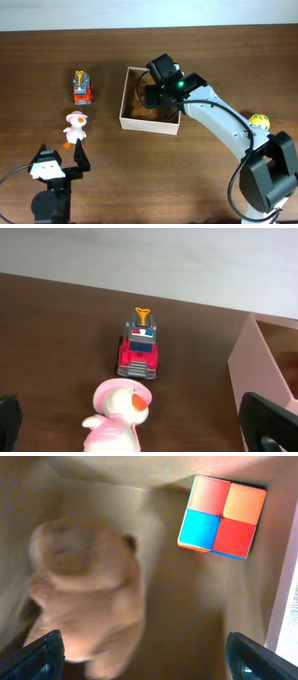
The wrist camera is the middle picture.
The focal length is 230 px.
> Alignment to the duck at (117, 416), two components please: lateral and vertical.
0.5 in to the left, then 4.4 in down.
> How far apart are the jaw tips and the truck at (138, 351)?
9.0 in.
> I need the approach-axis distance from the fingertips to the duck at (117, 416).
3.8 in.
